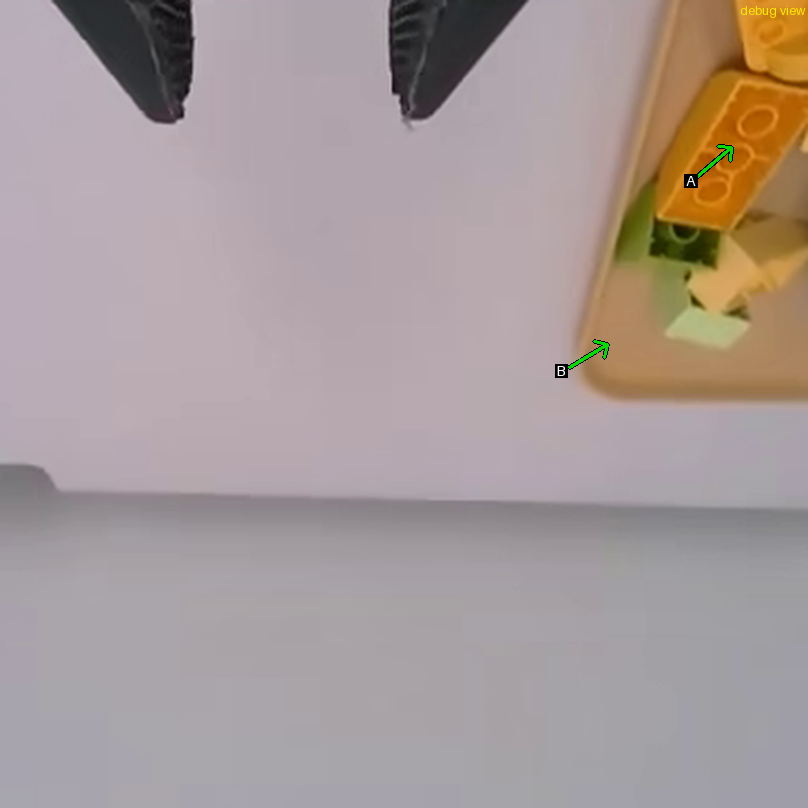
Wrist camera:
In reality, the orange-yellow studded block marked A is 0.04 meters wide.
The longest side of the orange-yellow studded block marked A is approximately 0.06 meters.
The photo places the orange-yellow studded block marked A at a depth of 0.33 meters.
